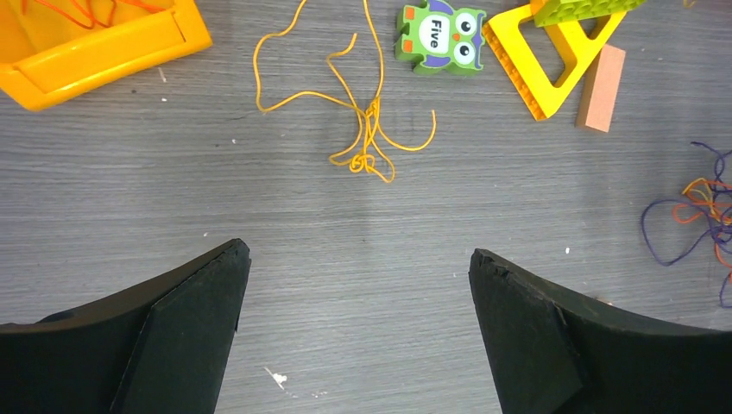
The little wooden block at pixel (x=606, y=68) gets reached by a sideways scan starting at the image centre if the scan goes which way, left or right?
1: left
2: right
2
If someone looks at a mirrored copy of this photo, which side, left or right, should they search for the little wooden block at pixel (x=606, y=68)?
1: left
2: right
1
